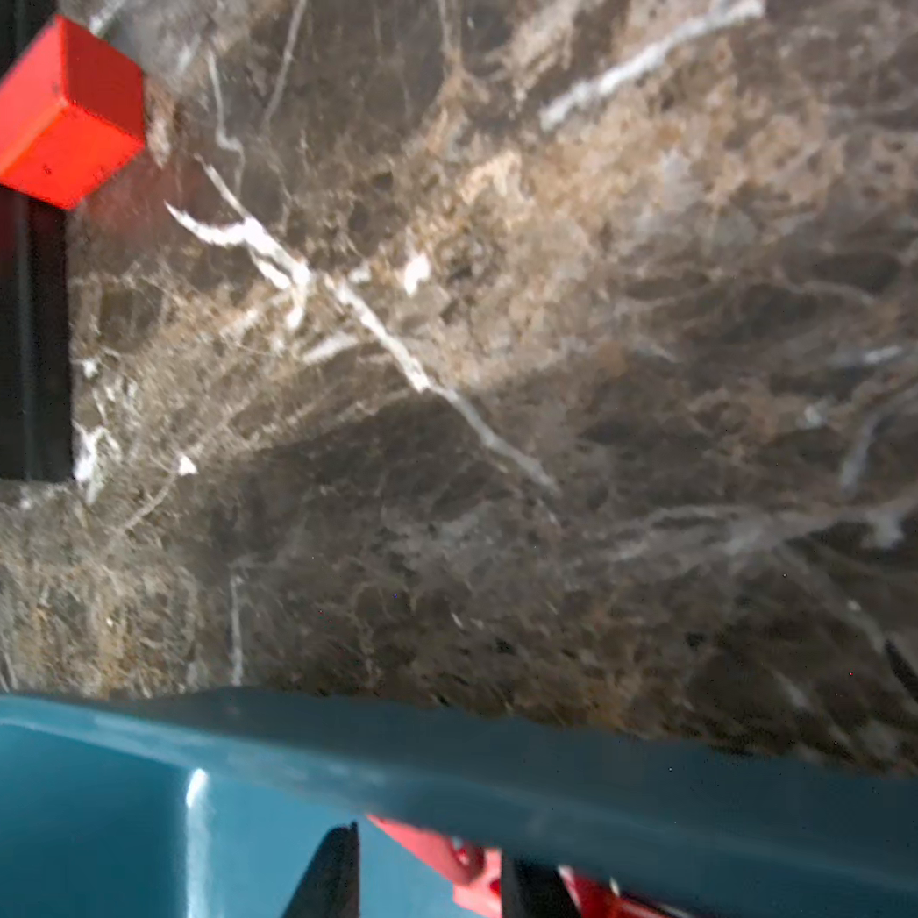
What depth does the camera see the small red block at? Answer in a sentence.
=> I'd estimate 19.3 centimetres.
